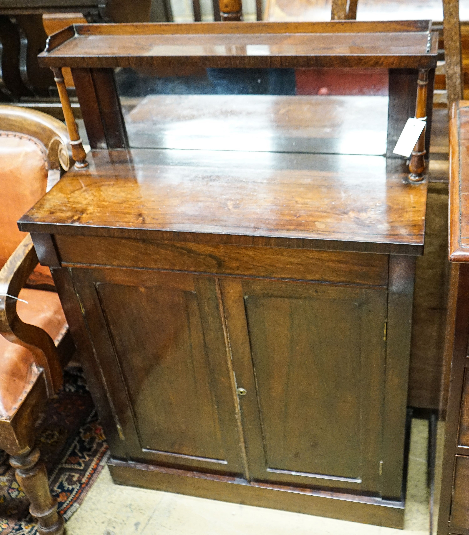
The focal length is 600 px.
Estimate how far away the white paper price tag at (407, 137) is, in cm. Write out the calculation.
Opposite edges: (425, 116), (405, 157)
True span ≈ 10.4 cm
Span in pixels = √((425 - 405)² + (157 - 116)²) = 46 px
Distance = focal length × true span / span in pixels = 600 × 10.4 / 46 = 135.7 cm
